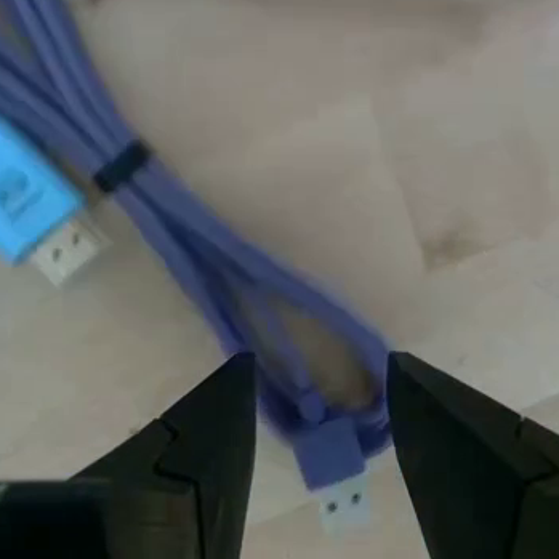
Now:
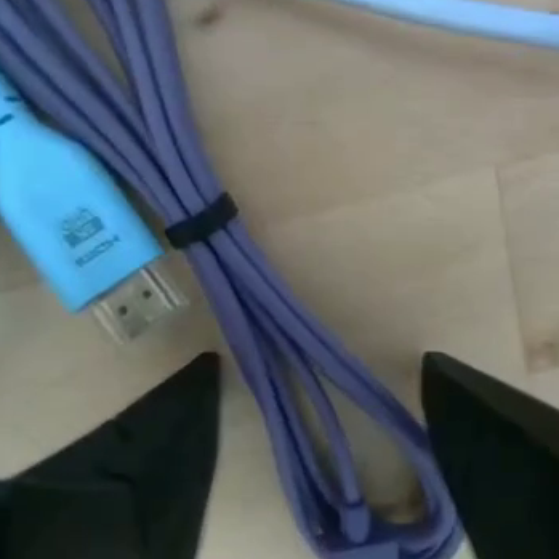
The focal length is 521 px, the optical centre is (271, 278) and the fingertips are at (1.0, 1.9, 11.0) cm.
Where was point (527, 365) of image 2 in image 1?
[427, 265]
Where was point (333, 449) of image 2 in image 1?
[281, 350]
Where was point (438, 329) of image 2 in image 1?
[350, 242]
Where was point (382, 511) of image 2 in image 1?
[337, 403]
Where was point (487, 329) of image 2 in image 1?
[387, 238]
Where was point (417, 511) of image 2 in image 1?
[368, 396]
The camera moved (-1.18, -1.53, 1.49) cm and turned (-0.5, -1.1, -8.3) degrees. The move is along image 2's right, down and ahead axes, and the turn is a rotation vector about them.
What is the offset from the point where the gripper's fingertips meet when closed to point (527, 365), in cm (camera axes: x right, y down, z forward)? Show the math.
Same point in image 1: (427, 265)
Lens distortion: small
Corrected for the turn = (427, 265) rotated by (0.5, 1.1, 8.3) degrees = (439, 284)
Disparity in x = 439 − 527 = -88 px
Pixels from centre = 439 − 271 = 168 px
Depth = (focal length × move right − pixels from centre × move ahead) ÷ disparity = (521 × (-1.18) − 168 × 1.49) ÷ (-88) = (-614.78 − 250.32) ÷ (-88) = -865.1 ÷ (-88) = 9.8 cm
Right of the camera = (x − centre x) × depth ÷ focal length = (527 − 271) × 9.8 ÷ 521 = 4.8 cm
Down from the camera = (y − centre y) × depth ÷ focal length = (365 − 278) × 9.8 ÷ 521 = 1.6 cm
Offset = (right, down, depth) − fingertips = (4.8, 1.6, 9.8) − (1.0, 1.9, 11.0) = (3.8, -0.3, -1.2) cm
Between the fingers? maybe
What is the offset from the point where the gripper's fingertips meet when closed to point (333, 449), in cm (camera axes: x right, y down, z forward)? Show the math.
Same point in image 1: (281, 350)
Lens distortion: small
Corrected for the turn = (281, 350) rotated by (0.5, 1.1, 8.3) degrees = (281, 347)
Disparity in y = 347 − 449 = -102 px
Pixels from centre = 347 − 278 = 69 px
Depth = (focal length × move down − pixels from centre × move ahead) ÷ disparity = (521 × (-1.53) − 69 × 1.49) ÷ (-102) = (-797.13 − 102.81) ÷ (-102) = -899.94 ÷ (-102) = 8.8 cm
Right of the camera = (x − centre x) × depth ÷ focal length = (333 − 271) × 8.8 ÷ 521 = 1.0 cm
Down from the camera = (y − centre y) × depth ÷ focal length = (449 − 278) × 8.8 ÷ 521 = 2.9 cm
Offset = (right, down, depth) − fingertips = (1.0, 2.9, 8.8) − (1.0, 1.9, 11.0) = (0.0, 1.0, -2.2) cm
Between the fingers? yes
